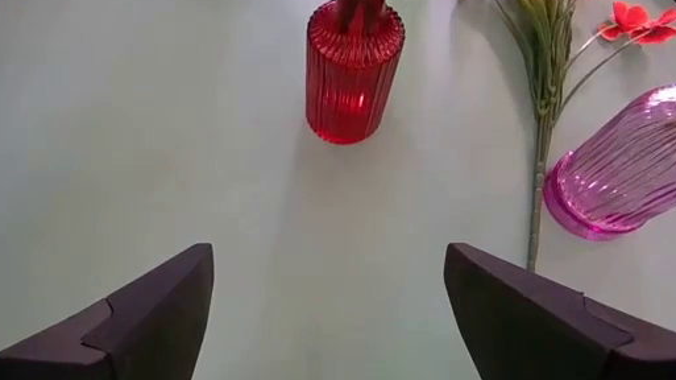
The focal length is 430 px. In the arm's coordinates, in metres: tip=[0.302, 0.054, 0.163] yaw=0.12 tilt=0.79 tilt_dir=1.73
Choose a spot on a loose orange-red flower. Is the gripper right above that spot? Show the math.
Loose orange-red flower: pixel (546, 78)
Spot straight below the gripper: (330, 340)
Offset right in the picture: about 0.174 m
Offset up in the picture: about 0.193 m
Picture right, in the arm's axes = (cos(yaw), sin(yaw)) = (cos(0.12), sin(0.12)) = (0.993, 0.120)
Picture up, in the arm's axes = (-sin(yaw), cos(yaw)) = (-0.120, 0.993)
Move = offset right * picture right + offset up * picture up = 0.174 * (0.993, 0.120) + 0.193 * (-0.120, 0.993) = (0.150, 0.213) m
Target = tip + move = (0.302, 0.054) + (0.150, 0.213) = (0.452, 0.267) m
Length of the move = sqrt(0.150^2 + 0.213^2) = 0.261 m
Lined up (within 0.02 m)? 0.261 >= 0.02, so no
